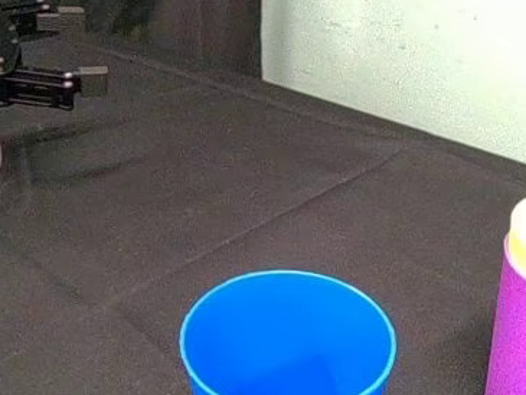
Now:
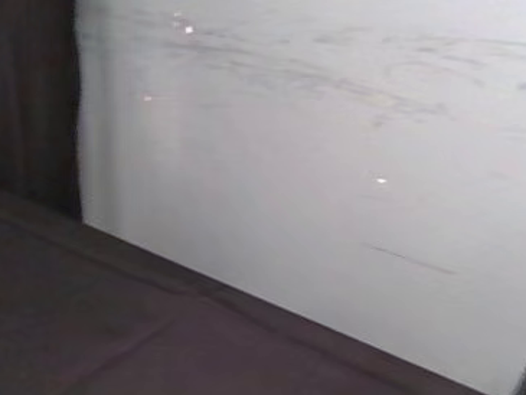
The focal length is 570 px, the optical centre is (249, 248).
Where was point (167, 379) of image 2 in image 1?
[392, 204]
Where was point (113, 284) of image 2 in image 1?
[319, 131]
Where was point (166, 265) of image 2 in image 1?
[370, 118]
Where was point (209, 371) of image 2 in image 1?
[435, 200]
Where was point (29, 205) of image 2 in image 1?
[223, 71]
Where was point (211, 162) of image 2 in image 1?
[396, 39]
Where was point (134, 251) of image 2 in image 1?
[334, 107]
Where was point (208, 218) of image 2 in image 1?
[387, 102]
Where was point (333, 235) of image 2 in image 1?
out of view
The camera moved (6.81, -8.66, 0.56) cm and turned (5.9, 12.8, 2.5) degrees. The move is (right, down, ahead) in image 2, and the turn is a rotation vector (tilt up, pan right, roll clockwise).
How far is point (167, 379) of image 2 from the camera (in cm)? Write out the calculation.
Same point in image 1: (392, 204)
Lens distortion: small
With the camera's turn undone = (392, 204) rotated by (-5.9, -12.8, -2.5) degrees = (261, 260)
Shift in y = 260 − 379 = -119 px
Pixels from centre = 260 − 248 = 12 px
Depth = (focal length × move down − pixels from centre × move ahead) ÷ shift = (570 × (-8.66) − 12 × 0.56) ÷ (-119) = (-4936.2 − 6.72) ÷ (-119) = -4942.92 ÷ (-119) = 41.5 cm
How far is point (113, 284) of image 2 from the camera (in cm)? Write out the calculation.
Same point in image 1: (319, 131)
Lens distortion: small
With the camera's turn undone = (319, 131) rotated by (-5.9, -12.8, -2.5) degrees = (187, 191)
Shift in y = 191 − 284 = -93 px
Pixels from centre = 191 − 248 = -57 px
Depth = (focal length × move down − pixels from centre × move ahead) ÷ shift = (570 × (-8.66) − (-57) × 0.56) ÷ (-93) = (-4936.2 − (-31.92)) ÷ (-93) = -4904.28 ÷ (-93) = 52.7 cm
